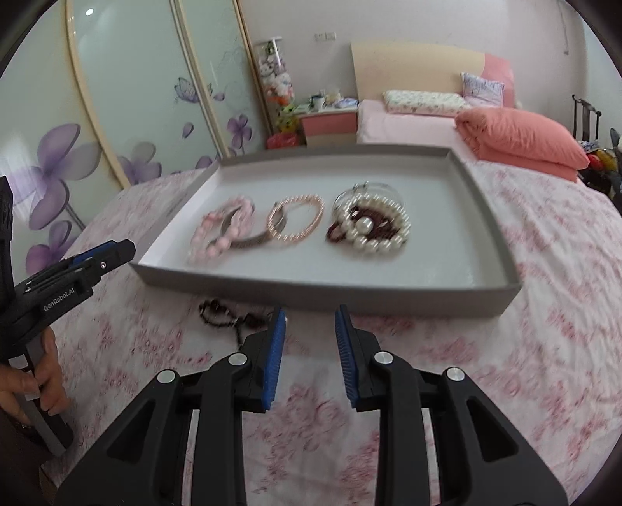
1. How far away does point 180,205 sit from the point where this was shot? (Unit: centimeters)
26.2 cm.
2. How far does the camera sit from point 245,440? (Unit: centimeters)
10.4 cm.
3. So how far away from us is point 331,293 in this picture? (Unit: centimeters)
13.4 cm.
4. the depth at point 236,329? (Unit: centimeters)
15.7 cm.
